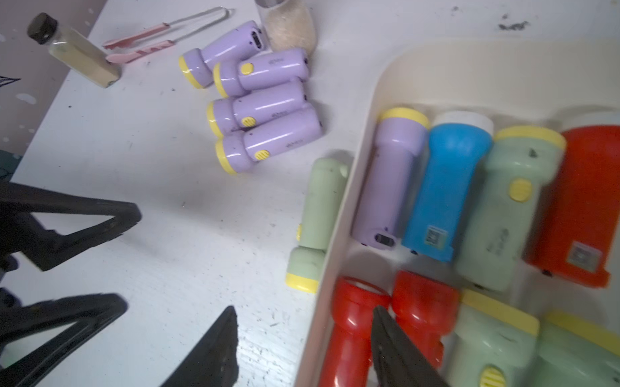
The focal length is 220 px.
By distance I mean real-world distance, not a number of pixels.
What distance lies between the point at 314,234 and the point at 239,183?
13.1 centimetres

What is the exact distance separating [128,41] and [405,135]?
48.7cm

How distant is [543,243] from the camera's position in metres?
0.176

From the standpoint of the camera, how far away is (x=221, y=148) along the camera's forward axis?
0.251 meters

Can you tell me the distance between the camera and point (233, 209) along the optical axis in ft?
0.921

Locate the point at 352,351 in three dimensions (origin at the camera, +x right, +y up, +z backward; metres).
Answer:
(0.032, -0.113, -0.175)

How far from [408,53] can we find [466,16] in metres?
0.154

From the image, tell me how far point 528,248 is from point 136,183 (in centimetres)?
46.9

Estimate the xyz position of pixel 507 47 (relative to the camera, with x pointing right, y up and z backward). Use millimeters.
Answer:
(147, 102, -169)

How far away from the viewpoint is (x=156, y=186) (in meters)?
0.322

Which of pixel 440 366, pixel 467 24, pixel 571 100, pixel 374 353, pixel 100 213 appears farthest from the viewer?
pixel 467 24

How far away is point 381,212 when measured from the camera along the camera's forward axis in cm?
20.0

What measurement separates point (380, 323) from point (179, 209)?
30.0 cm

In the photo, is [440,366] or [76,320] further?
[440,366]

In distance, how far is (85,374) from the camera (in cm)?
27.8

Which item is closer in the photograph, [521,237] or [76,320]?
[76,320]

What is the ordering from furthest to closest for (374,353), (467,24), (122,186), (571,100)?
1. (122,186)
2. (467,24)
3. (571,100)
4. (374,353)

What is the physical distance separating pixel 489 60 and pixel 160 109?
43.0cm

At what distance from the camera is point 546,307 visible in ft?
0.596

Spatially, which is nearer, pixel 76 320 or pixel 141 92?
pixel 76 320

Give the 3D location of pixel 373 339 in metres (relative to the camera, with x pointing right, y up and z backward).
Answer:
(0.026, -0.056, -0.094)

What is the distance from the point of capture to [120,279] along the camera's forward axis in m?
0.299

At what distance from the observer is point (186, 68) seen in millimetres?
306
